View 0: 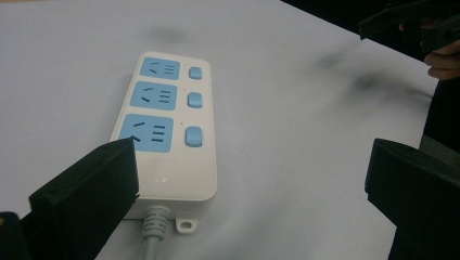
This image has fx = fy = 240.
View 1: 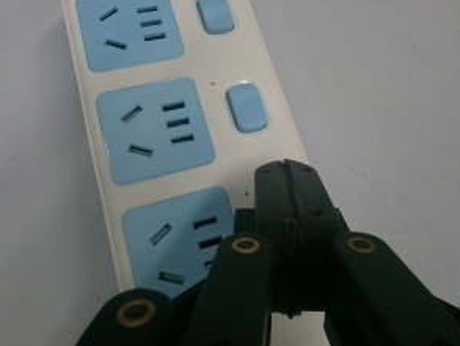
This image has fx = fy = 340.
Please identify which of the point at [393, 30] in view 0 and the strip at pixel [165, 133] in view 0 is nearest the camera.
the strip at pixel [165, 133] in view 0

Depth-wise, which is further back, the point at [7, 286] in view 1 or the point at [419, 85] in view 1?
the point at [419, 85] in view 1

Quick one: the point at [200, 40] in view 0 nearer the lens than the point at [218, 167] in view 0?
no

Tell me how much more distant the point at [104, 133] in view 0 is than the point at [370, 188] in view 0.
11.7cm

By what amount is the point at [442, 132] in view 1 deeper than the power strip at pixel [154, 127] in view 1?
4.1cm

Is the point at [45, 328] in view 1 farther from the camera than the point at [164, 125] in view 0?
no

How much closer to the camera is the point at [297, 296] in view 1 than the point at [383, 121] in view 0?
21.5cm

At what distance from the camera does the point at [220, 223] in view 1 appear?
11.4cm

